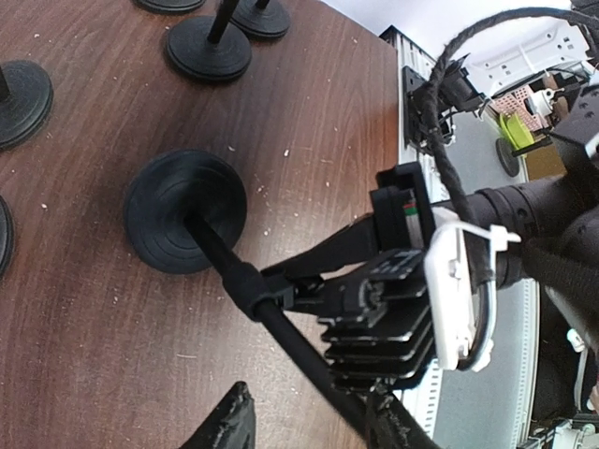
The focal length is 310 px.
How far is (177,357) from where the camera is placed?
260 mm

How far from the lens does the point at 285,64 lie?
402mm

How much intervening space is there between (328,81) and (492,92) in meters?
0.25

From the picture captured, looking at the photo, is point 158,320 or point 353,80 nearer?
point 158,320

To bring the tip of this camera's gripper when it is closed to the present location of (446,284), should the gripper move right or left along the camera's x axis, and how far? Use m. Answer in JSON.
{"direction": "right", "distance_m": 0.037}

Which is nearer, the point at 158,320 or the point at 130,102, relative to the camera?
the point at 158,320

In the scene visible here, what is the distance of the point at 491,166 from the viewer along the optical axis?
0.66m

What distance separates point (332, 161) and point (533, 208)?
29.1cm

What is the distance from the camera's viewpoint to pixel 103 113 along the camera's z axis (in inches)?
10.45

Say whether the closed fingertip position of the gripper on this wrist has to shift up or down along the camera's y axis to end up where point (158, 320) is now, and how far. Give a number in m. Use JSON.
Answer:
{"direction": "down", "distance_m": 0.026}

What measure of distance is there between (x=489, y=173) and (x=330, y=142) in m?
0.45

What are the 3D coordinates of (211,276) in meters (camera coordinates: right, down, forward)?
(-0.093, 0.041, 0.295)

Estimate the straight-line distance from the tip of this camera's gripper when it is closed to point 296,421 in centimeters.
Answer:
25.6

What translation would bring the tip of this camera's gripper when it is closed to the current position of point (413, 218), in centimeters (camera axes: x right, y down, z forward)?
(4.7, -6.0, 4.4)

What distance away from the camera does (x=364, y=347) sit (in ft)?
0.24

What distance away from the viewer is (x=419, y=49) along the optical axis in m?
0.62

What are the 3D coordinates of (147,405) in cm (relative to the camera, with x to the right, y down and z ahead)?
(-14.6, 15.6, 23.3)

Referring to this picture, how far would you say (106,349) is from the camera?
228 millimetres

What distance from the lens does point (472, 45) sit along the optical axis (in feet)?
1.86

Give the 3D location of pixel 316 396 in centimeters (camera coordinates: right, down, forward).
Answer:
(1.0, 18.0, 32.0)

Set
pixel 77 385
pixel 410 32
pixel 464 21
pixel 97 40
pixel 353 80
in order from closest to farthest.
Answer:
pixel 77 385
pixel 97 40
pixel 353 80
pixel 464 21
pixel 410 32

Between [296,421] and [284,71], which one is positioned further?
[284,71]

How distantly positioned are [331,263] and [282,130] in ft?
0.87

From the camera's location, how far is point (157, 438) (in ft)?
0.75

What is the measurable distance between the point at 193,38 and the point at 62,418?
0.43 meters

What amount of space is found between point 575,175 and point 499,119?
78.6 centimetres

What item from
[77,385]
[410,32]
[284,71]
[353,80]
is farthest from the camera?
[410,32]
